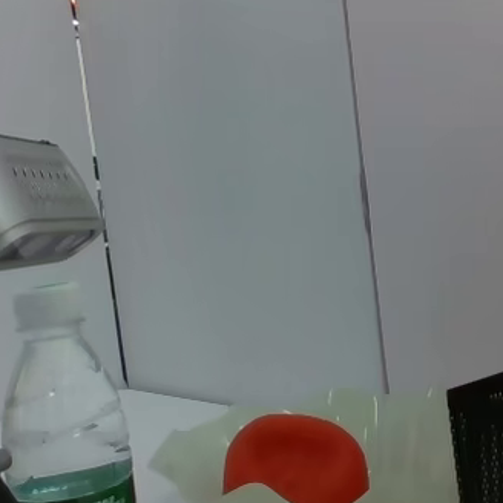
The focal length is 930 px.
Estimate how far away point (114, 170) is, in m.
0.99
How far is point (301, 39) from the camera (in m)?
0.75
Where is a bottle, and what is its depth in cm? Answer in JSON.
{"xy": [71, 474], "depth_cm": 42.5}
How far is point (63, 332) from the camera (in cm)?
43.8
